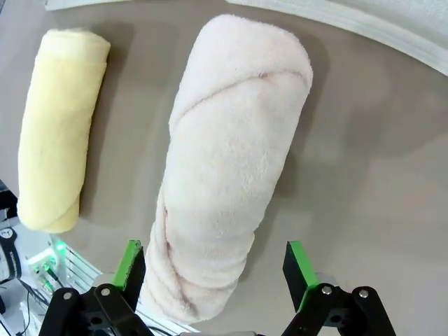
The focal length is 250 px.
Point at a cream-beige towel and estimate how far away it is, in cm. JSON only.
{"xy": [231, 161], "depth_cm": 13.2}
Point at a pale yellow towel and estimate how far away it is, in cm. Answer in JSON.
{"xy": [60, 126], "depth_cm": 20.0}
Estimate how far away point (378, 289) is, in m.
0.17
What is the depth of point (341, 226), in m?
0.18
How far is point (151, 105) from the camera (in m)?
0.22
